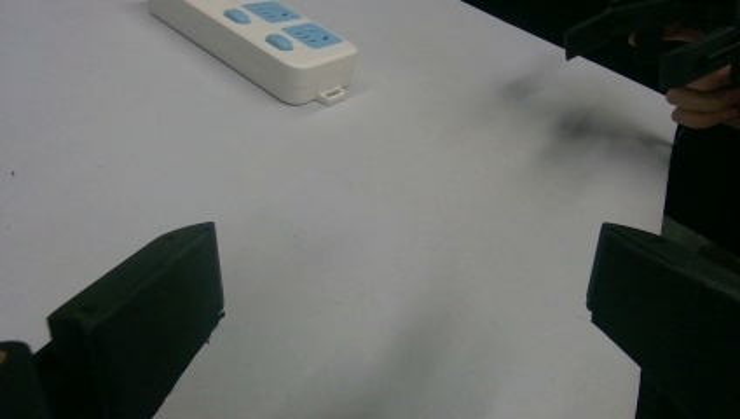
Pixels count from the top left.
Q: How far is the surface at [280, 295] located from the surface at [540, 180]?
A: I'd say 20.5 centimeters.
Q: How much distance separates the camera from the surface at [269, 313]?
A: 15.1 centimeters from the camera.
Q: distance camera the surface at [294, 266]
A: Estimated at 16.9 centimeters.
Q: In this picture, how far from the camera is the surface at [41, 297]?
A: About 13.3 centimeters.
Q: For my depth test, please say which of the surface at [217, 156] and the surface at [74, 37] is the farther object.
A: The surface at [74, 37] is further.
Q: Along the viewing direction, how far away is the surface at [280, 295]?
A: Close to 15.7 centimeters.
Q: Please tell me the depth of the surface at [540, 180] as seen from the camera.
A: Its depth is about 27.1 centimeters.
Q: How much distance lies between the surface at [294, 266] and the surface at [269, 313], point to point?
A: It's about 2.5 centimeters.
